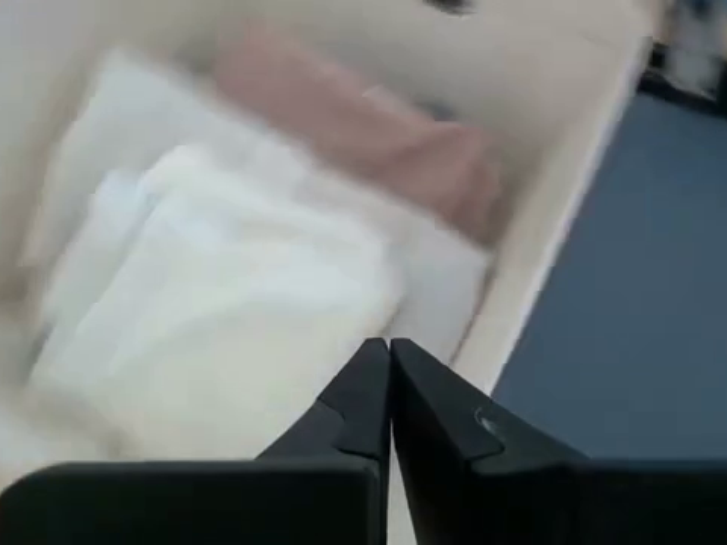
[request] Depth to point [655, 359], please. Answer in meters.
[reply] 0.444 meters
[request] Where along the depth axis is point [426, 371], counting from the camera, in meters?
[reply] 0.087 meters
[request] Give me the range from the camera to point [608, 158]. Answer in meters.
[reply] 0.549 meters
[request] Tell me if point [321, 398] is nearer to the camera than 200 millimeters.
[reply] yes
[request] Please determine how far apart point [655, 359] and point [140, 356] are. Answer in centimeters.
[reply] 42.4 centimeters
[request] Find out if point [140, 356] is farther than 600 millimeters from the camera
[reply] no
